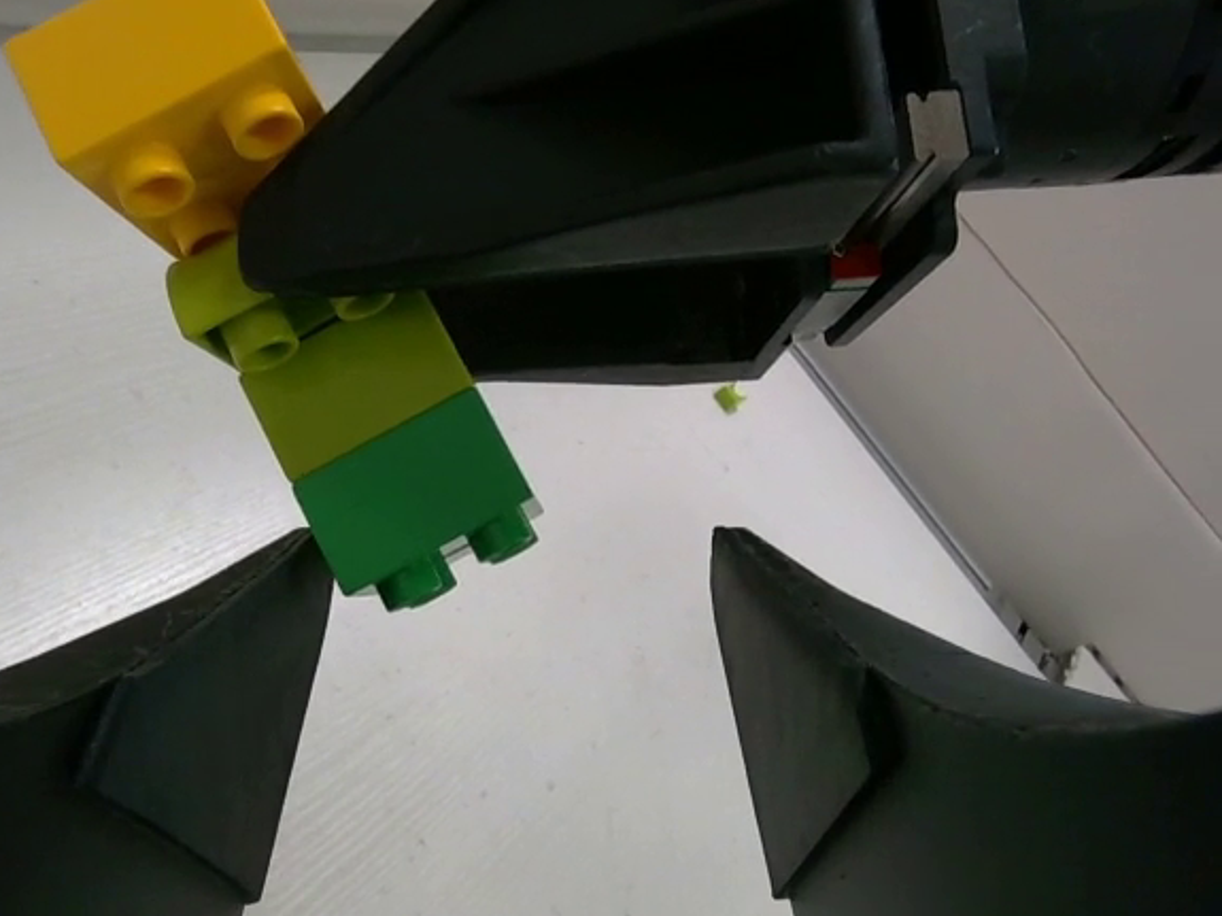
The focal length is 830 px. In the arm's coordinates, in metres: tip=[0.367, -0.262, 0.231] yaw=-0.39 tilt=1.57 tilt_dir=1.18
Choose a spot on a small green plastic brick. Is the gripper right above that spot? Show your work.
Small green plastic brick: pixel (436, 483)
Going straight down, the gripper lands at: (515, 544)
Offset right in the image ~ -0.024 m
Offset up in the image ~ -0.009 m (measured parallel to the ground, though from here the point appears above the landing spot)
Image right, in the arm's axes = (cos(yaw), sin(yaw)) = (cos(-0.39), sin(-0.39)) = (0.925, -0.380)
Image up, in the arm's axes = (-sin(yaw), cos(yaw)) = (0.380, 0.925)
Move = offset right * image right + offset up * image up = -0.024 * (0.925, -0.380) + (-0.009) * (0.380, 0.925) = (-0.026, 0.001) m
New position = tip + move = (0.367, -0.262) + (-0.026, 0.001) = (0.341, -0.261) m
Distance to move = sqrt((-0.026)**2 + 0.001**2) = 0.026 m
Lined up (within 0.02 m)? 0.026 >= 0.02, so no
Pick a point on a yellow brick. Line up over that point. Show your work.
Yellow brick: pixel (166, 90)
Going straight down, the gripper lands at: (515, 544)
Offset right in the image ~ -0.073 m
Offset up in the image ~ 0.015 m
Image right, in the arm's axes = (cos(yaw), sin(yaw)) = (cos(-0.39), sin(-0.39)) = (0.925, -0.380)
Image up, in the arm's axes = (-sin(yaw), cos(yaw)) = (0.380, 0.925)
Move = offset right * image right + offset up * image up = -0.073 * (0.925, -0.380) + 0.015 * (0.380, 0.925) = (-0.062, 0.042) m
New position = tip + move = (0.367, -0.262) + (-0.062, 0.042) = (0.305, -0.220) m
Distance to move = sqrt((-0.062)**2 + 0.042**2) = 0.075 m
Lined up already (within 0.02 m)? 0.075 >= 0.02, so no
